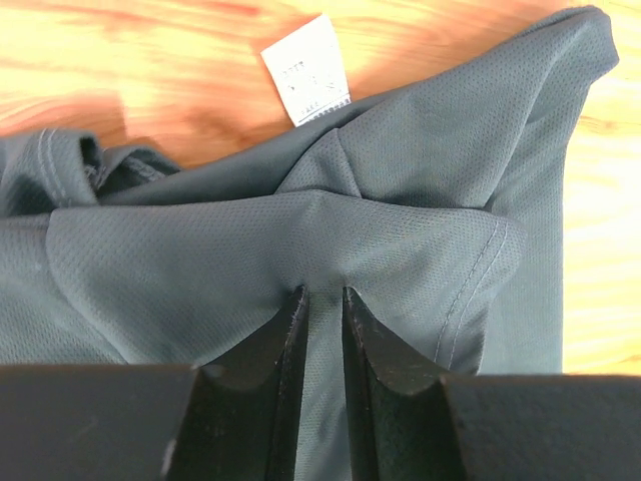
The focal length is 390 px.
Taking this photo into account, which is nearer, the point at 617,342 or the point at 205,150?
the point at 205,150

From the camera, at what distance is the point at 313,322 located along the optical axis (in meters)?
0.150

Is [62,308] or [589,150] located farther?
[589,150]

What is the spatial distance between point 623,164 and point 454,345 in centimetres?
11.1

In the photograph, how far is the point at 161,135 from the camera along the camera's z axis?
0.380 feet

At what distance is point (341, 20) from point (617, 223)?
0.162 m

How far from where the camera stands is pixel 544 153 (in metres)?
0.153

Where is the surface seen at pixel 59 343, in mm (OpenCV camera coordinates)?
(-85, 32, 123)

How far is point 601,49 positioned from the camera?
5.25 inches

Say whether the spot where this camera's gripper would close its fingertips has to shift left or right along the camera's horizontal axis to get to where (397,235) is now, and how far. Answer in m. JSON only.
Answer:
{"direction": "right", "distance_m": 0.026}

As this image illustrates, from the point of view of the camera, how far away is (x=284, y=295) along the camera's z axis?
0.464 feet

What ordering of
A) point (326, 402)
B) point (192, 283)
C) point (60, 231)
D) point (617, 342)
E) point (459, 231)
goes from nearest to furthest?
point (60, 231)
point (192, 283)
point (459, 231)
point (326, 402)
point (617, 342)

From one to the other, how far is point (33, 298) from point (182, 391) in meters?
0.111

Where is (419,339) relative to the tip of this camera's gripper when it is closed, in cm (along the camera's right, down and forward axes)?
(4.1, 2.1, 2.2)

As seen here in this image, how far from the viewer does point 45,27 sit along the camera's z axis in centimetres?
9.9

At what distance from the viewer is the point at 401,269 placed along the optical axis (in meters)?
0.149

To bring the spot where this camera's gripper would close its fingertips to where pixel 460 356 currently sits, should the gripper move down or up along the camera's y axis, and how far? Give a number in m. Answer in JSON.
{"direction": "down", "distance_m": 0.032}

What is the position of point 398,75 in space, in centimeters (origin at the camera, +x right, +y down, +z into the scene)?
(2.4, -5.6, 13.0)

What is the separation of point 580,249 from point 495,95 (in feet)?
0.325

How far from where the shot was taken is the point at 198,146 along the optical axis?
120mm

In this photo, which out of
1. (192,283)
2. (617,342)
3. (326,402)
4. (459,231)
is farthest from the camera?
(617,342)

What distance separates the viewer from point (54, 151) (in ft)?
0.335

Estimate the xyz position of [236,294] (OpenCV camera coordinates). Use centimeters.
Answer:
(-3.1, 1.8, 13.5)

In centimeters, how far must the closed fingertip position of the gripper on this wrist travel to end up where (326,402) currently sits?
5.2

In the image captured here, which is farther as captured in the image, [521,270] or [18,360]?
[521,270]

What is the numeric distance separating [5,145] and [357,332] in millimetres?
105

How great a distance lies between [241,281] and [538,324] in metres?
0.147
